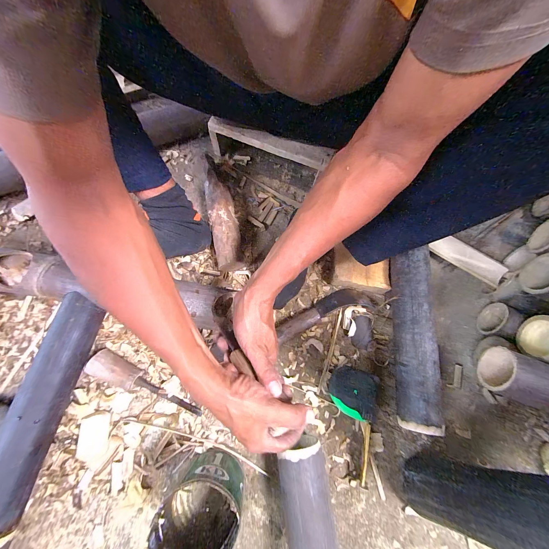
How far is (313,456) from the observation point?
0.34m

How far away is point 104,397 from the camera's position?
1.332 ft

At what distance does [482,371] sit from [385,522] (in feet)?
0.92

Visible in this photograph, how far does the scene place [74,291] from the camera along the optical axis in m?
0.40

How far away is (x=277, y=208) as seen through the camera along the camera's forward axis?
557 millimetres

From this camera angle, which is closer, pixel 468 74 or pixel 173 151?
pixel 468 74

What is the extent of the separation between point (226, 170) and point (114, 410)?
1.796 ft

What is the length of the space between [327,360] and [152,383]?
322 millimetres

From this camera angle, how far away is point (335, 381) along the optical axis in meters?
0.43

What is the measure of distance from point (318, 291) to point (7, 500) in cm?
55.7

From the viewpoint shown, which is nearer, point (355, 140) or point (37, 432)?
point (355, 140)

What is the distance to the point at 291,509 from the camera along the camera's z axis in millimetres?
319

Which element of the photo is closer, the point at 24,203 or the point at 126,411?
the point at 126,411

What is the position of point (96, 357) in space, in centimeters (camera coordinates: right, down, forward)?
(-29.9, 14.0, 39.1)

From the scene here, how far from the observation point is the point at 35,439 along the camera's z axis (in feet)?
1.12

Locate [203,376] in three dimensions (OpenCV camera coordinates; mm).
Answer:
(-78, 110, 253)

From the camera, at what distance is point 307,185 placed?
0.58 meters

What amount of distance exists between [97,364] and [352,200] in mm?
461

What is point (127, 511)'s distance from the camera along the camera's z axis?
356mm

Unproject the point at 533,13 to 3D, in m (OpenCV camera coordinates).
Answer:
(0.150, -0.151, 0.135)

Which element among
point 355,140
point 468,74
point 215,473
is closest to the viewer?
point 468,74

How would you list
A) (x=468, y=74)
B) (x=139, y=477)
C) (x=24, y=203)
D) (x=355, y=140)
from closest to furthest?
1. (x=468, y=74)
2. (x=355, y=140)
3. (x=139, y=477)
4. (x=24, y=203)

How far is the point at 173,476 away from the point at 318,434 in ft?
0.80
